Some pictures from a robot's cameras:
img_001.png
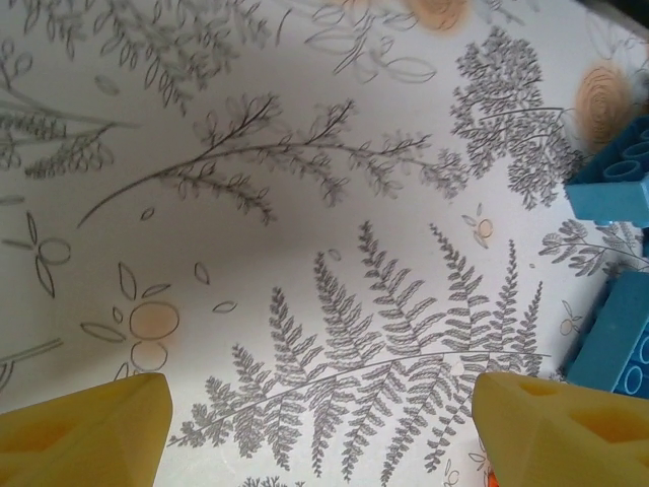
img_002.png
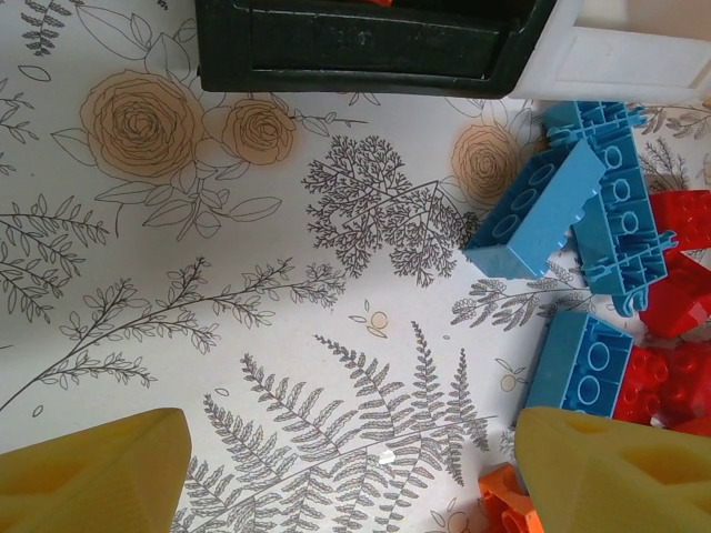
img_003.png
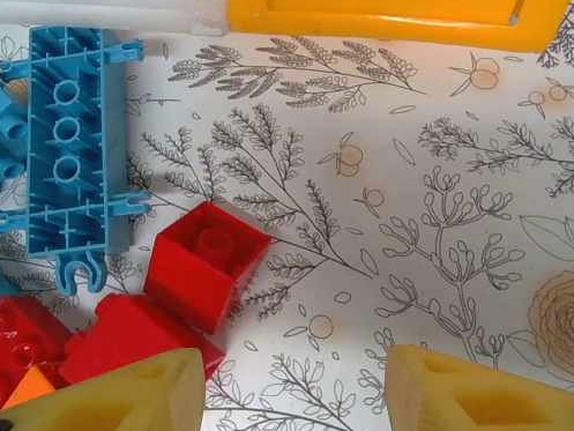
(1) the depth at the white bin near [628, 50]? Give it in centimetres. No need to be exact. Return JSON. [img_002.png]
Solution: {"result_cm": 18}
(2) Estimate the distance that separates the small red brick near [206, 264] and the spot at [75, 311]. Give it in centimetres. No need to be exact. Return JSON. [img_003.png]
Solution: {"result_cm": 7}
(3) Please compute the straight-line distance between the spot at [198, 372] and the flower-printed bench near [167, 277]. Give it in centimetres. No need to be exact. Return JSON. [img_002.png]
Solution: {"result_cm": 4}
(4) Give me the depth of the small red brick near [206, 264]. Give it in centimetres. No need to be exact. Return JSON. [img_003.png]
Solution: {"result_cm": 15}
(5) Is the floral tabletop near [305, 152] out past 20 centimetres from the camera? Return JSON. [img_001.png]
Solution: {"result": false}
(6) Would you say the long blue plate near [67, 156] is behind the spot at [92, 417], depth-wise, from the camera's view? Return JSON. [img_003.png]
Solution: {"result": true}
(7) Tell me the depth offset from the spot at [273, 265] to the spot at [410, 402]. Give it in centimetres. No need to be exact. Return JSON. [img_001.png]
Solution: {"result_cm": 3}
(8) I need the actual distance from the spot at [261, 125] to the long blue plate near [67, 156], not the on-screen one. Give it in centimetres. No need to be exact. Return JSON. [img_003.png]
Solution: {"result_cm": 8}
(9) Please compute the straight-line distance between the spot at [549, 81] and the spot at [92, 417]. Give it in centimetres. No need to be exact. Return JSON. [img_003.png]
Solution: {"result_cm": 20}
